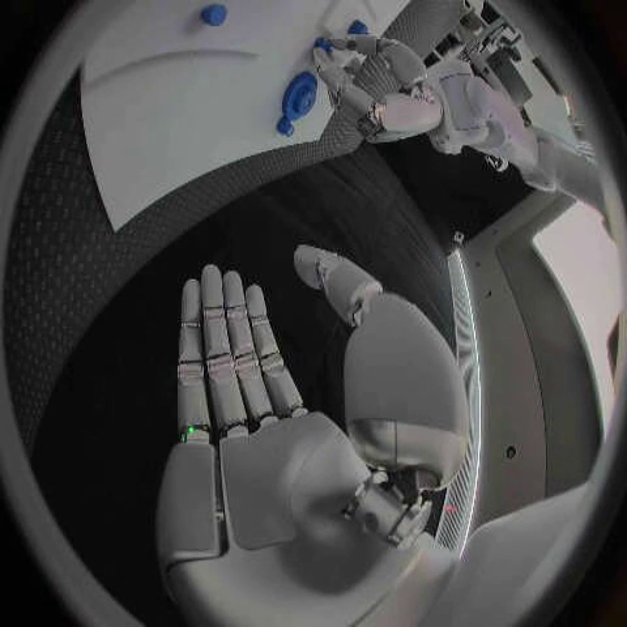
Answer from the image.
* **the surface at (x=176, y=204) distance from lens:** 0.15 m
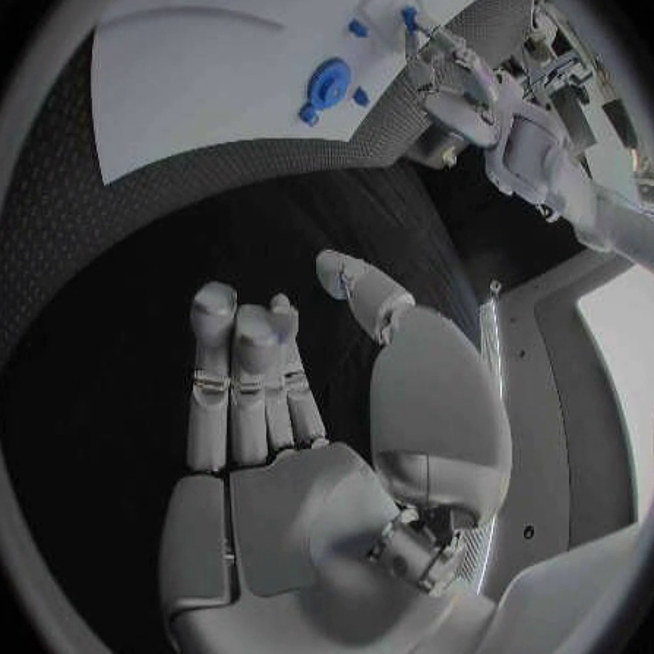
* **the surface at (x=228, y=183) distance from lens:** 0.23 m
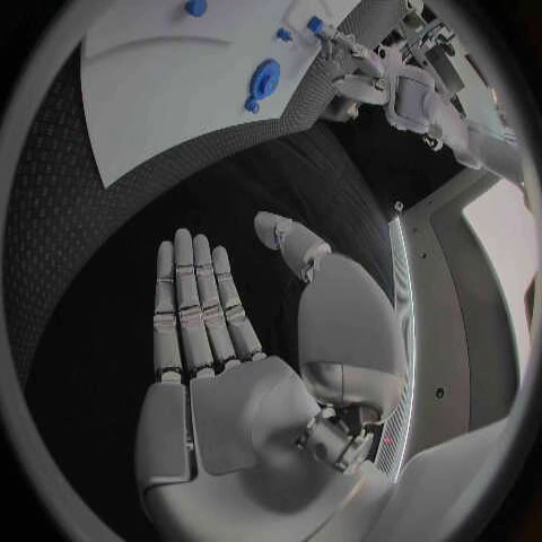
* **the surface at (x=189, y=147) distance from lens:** 0.18 m
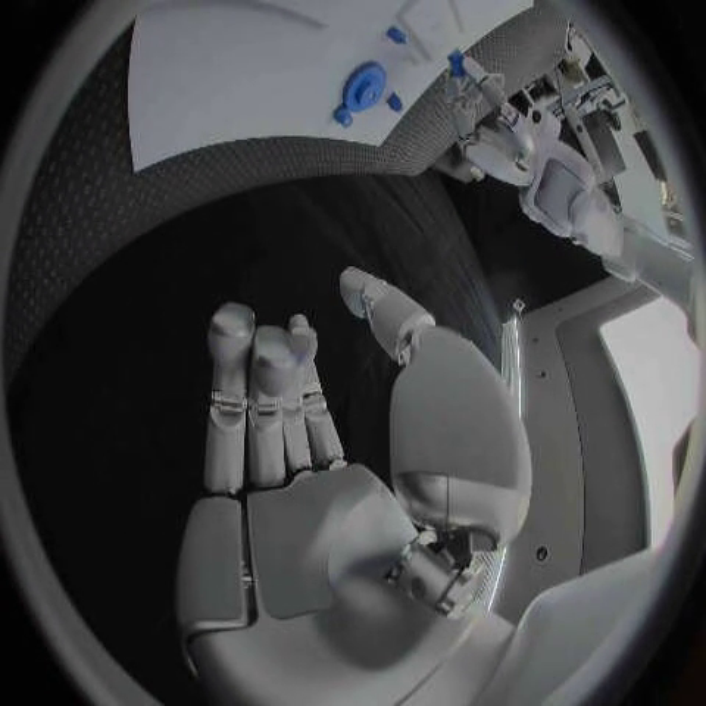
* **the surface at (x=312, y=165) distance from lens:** 0.26 m
